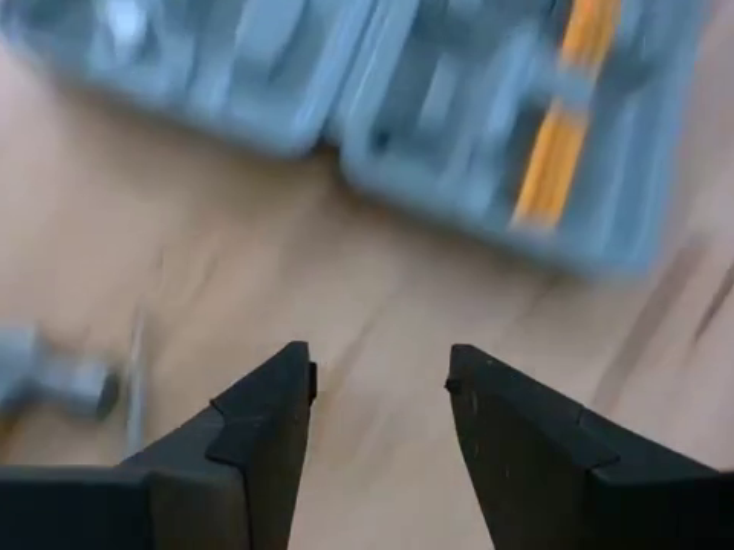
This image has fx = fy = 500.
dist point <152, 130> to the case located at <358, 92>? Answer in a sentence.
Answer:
The actual distance between point <152, 130> and the case located at <358, 92> is close to 8.1 centimetres.
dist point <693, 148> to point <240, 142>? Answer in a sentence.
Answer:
The actual distance between point <693, 148> and point <240, 142> is close to 20.3 centimetres.
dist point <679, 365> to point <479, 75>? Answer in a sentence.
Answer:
The actual distance between point <679, 365> and point <479, 75> is close to 14.4 centimetres.
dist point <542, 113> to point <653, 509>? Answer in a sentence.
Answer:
The actual distance between point <542, 113> and point <653, 509> is close to 18.3 centimetres.
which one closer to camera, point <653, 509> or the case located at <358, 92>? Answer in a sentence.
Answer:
For point <653, 509> versus the case located at <358, 92>, closer to the camera is point <653, 509>.
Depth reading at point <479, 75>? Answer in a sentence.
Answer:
Relative to the camera, point <479, 75> sits at a depth of 20.4 centimetres.
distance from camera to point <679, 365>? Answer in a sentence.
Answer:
Point <679, 365> appears at a camera distance of 21.0 centimetres.
